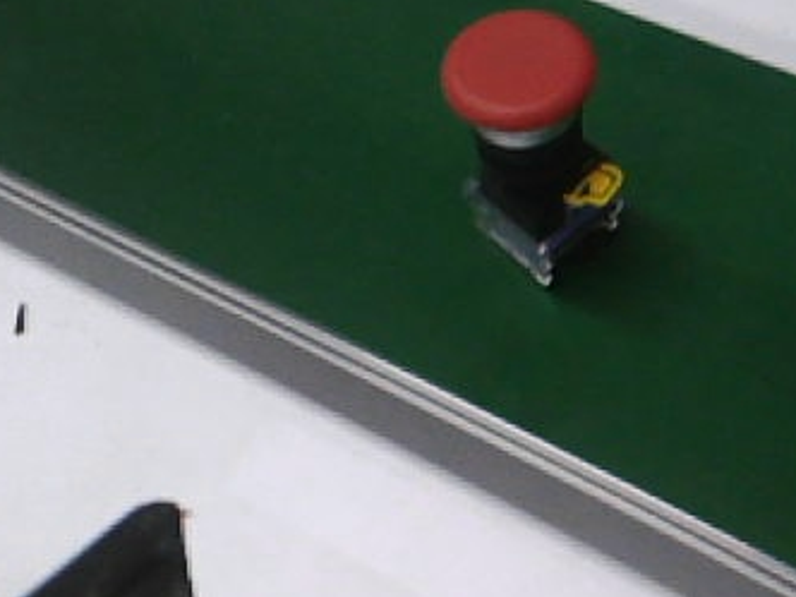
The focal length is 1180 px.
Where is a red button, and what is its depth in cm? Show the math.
Pixel: (521, 70)
Edge pixels: (442, 70), (595, 70)
Apparent span = 595 - 442 = 153 px
Real span ≈ 3.8 cm
Depth = focal length · real span / apparent span = 1180 · 3.8 / 153 = 29.3 cm
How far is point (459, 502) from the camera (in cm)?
37.9
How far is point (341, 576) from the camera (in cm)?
36.9
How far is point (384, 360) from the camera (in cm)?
33.0
